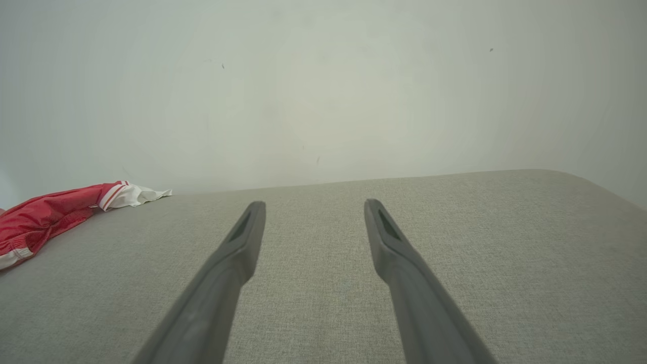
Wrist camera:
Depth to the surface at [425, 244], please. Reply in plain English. The distance between the lens and the surface at [425, 244] is 277 mm.
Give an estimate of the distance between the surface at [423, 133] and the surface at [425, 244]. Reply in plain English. The estimated distance from the surface at [425, 244] to the surface at [423, 133] is 380 mm.
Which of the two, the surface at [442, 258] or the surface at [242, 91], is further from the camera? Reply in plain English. In this photo, of the surface at [442, 258] and the surface at [242, 91], the more distant one is the surface at [242, 91].
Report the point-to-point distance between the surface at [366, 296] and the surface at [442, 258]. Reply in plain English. In the real scene, the surface at [366, 296] and the surface at [442, 258] are separated by 92 mm, point to point.
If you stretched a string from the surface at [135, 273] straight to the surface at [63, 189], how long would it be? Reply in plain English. The distance of the surface at [135, 273] from the surface at [63, 189] is about 834 mm.
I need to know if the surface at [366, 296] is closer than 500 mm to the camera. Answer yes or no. Yes.
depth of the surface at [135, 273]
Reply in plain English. The estimated depth of the surface at [135, 273] from the camera is 296 mm.
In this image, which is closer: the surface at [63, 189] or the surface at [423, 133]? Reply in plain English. Comparing how far the surface at [63, 189] and the surface at [423, 133] are from the camera, the nearer is the surface at [423, 133].
